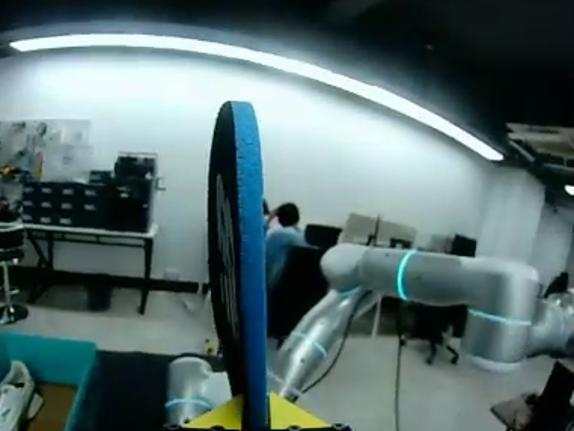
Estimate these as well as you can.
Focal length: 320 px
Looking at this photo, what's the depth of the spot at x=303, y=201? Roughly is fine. approximately 337 cm
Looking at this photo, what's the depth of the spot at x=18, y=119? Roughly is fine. approximately 231 cm
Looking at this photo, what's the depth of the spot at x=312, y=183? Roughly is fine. approximately 338 cm
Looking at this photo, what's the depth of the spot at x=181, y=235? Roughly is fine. approximately 302 cm
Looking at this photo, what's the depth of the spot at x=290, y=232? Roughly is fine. approximately 233 cm
